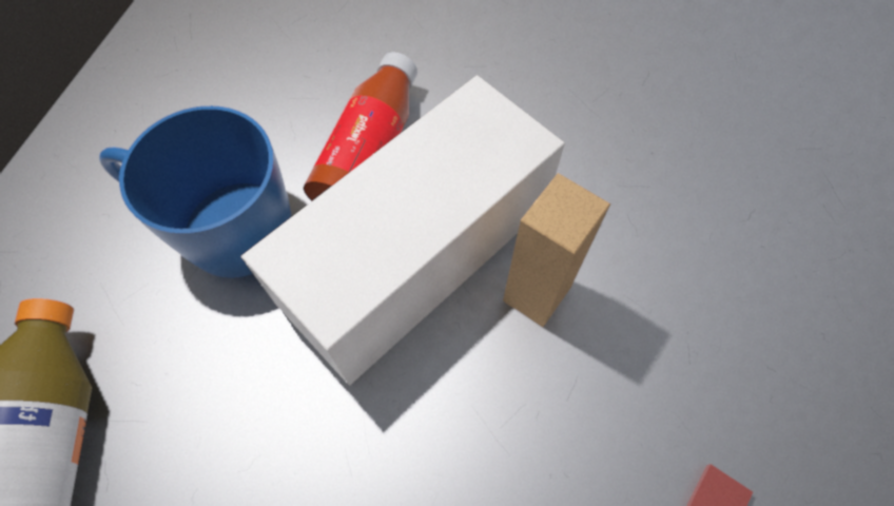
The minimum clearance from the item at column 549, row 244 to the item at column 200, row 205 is 15.5 centimetres.
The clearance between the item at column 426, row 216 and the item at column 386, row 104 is 0.5 centimetres.
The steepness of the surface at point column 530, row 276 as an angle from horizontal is 90 degrees.
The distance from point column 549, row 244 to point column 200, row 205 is 27.7 centimetres.
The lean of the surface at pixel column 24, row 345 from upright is 55 degrees.
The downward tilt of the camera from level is 64 degrees.
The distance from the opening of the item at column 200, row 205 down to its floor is 7.9 centimetres.
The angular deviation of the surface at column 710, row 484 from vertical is 90 degrees.
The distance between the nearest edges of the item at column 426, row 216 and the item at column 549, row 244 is 2.3 centimetres.
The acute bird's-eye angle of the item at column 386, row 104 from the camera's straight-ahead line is 20 degrees.
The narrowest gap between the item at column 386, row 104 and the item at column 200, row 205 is 1.1 centimetres.
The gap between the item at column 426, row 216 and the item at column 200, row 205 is 2.2 centimetres.
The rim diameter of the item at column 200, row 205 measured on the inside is 8.9 centimetres.
